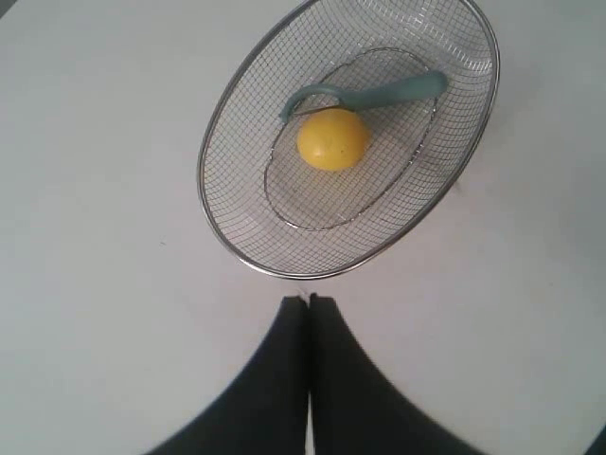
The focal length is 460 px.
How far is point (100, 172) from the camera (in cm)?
51.1
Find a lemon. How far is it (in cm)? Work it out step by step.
Position in the image: (332, 138)
Edges: (296, 139), (368, 139)
Size in the image = 368 - 296 = 72 px
Actual size ≈ 6.5 cm
Depth = focal length * actual size / size in the image = 460 * 6.5 / 72 = 41.5 cm
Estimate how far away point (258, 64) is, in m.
0.425
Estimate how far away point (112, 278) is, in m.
0.482
